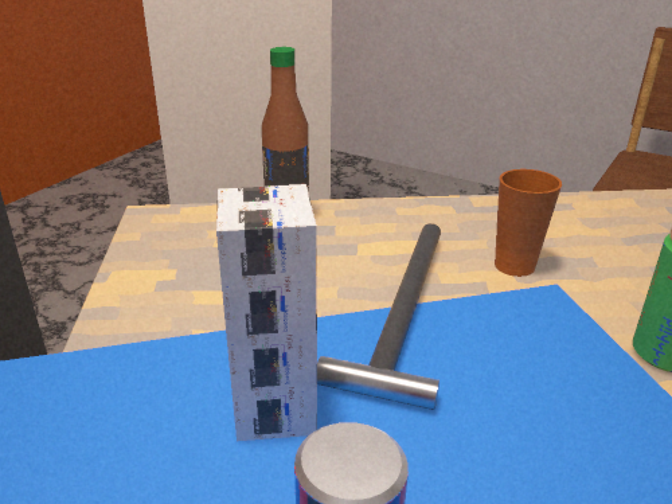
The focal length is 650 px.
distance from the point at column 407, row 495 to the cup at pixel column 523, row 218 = 35.8 cm
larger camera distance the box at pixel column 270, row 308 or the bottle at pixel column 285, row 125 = the bottle
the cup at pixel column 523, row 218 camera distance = 73.7 cm
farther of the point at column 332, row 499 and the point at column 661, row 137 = the point at column 661, row 137
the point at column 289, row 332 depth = 49.4 cm
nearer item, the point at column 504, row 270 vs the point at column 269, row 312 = the point at column 269, row 312
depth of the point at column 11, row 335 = 93.7 cm
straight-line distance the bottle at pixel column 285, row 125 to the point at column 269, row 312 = 37.6 cm
